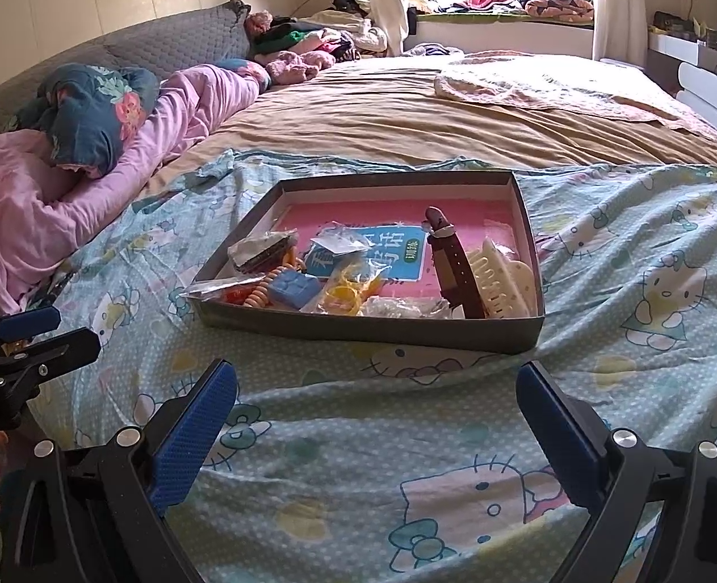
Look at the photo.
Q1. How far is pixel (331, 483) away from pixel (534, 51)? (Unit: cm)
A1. They're about 294.4 cm apart.

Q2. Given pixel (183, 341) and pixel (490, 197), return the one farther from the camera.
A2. Pixel (490, 197) is the more distant one.

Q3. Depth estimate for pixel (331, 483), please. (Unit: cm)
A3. About 19.0 cm from the camera.

